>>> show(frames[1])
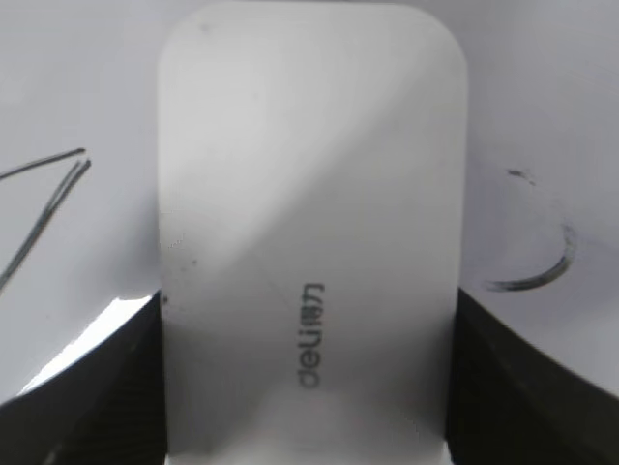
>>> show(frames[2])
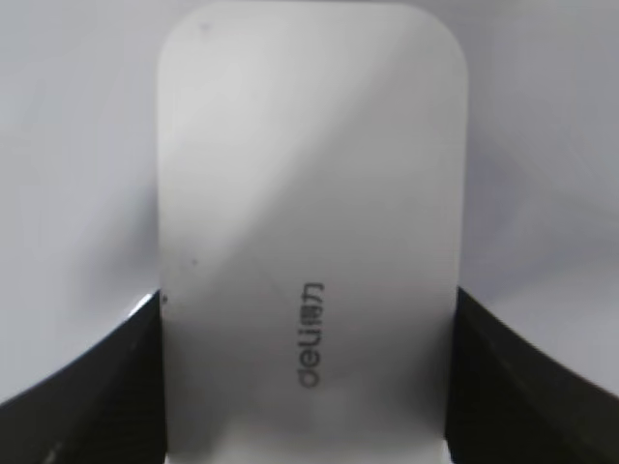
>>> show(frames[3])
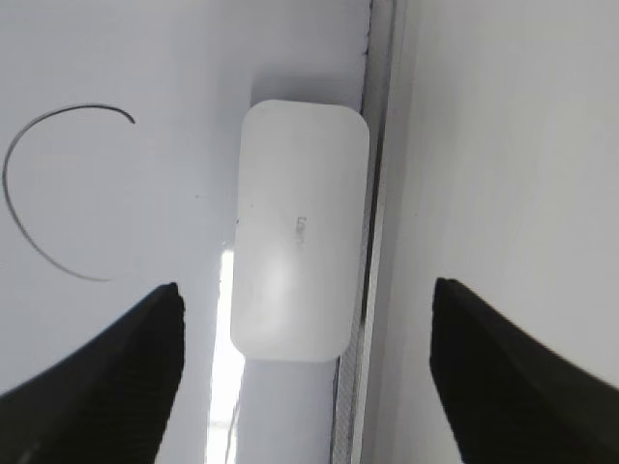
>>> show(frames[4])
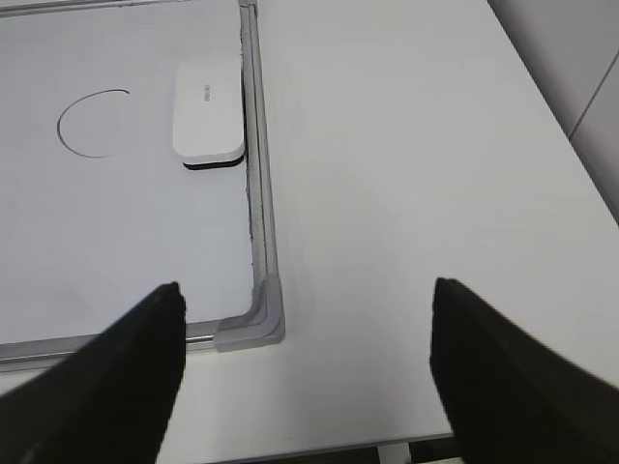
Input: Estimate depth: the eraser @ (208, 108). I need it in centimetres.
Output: 42.4cm
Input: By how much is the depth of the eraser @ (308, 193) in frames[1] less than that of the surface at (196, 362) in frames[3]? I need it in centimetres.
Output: 16.7cm
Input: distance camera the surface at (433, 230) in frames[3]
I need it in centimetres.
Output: 26.4cm
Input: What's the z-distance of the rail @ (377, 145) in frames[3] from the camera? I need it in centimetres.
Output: 24.5cm
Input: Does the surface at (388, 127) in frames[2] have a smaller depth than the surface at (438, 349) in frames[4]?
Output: yes
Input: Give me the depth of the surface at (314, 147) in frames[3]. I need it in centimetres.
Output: 24.6cm
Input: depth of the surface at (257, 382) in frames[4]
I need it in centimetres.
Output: 31.4cm
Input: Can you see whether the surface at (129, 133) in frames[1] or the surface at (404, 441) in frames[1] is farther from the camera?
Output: the surface at (129, 133) in frames[1]
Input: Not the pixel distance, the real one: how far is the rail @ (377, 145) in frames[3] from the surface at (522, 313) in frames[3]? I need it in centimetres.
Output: 13.0cm
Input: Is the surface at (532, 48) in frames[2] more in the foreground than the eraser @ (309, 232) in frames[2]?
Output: no
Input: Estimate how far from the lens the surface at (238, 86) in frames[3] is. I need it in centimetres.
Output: 24.2cm
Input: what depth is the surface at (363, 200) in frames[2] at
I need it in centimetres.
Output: 9.4cm
